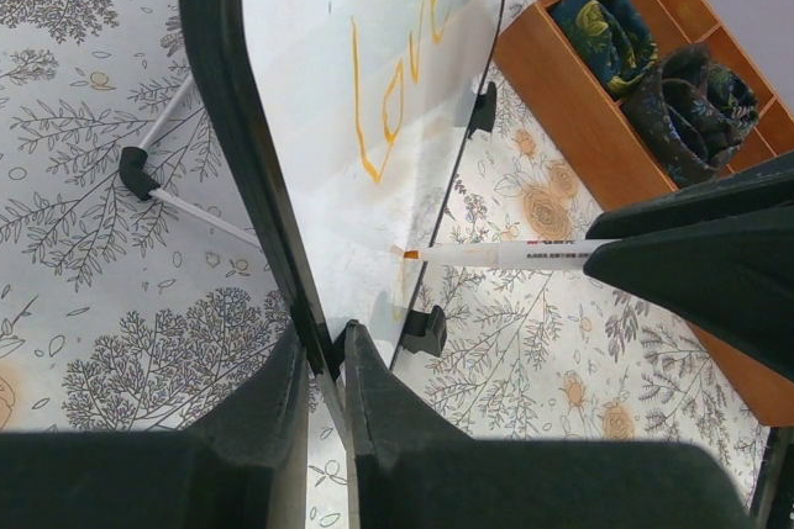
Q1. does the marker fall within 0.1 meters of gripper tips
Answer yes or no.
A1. Yes

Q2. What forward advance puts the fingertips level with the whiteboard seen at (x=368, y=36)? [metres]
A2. ~0.029 meters

